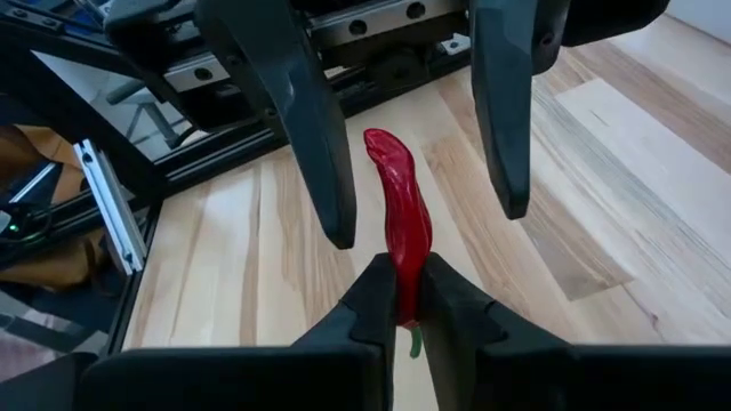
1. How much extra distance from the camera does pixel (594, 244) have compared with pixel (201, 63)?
11 cm
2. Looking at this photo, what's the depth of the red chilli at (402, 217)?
9 cm
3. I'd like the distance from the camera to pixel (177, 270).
38 cm
